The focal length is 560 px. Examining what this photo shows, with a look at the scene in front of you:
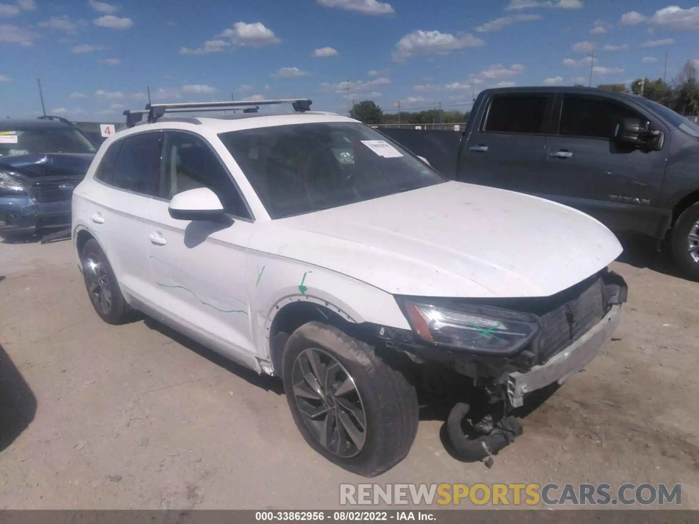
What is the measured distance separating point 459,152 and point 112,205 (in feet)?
14.0

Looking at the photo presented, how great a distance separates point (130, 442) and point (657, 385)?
3323 mm

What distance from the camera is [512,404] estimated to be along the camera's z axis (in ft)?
7.93

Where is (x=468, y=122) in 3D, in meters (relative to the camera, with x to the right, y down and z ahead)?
(1.50, -1.77, 7.05)

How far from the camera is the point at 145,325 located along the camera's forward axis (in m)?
5.01

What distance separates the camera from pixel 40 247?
329 inches

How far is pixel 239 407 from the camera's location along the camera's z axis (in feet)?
11.8

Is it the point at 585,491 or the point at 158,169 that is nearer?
the point at 585,491

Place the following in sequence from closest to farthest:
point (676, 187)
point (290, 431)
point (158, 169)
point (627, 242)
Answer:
point (290, 431)
point (158, 169)
point (676, 187)
point (627, 242)

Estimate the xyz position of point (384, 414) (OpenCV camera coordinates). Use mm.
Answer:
(160, 703, 2572)

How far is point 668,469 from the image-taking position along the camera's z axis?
2.82 metres

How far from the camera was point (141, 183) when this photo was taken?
164 inches

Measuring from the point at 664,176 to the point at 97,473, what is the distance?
220 inches

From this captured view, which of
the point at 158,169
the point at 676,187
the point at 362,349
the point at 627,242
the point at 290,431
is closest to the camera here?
the point at 362,349

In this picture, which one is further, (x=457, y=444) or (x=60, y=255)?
(x=60, y=255)

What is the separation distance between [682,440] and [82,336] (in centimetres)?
456

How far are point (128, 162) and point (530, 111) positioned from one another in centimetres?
453

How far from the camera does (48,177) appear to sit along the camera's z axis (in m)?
8.50

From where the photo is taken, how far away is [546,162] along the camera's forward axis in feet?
20.6

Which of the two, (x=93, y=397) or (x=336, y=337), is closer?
(x=336, y=337)

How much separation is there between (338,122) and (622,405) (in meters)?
2.71

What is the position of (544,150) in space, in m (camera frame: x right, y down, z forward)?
(2.21, -1.26, 6.32)

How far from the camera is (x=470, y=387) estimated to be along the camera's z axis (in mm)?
2619
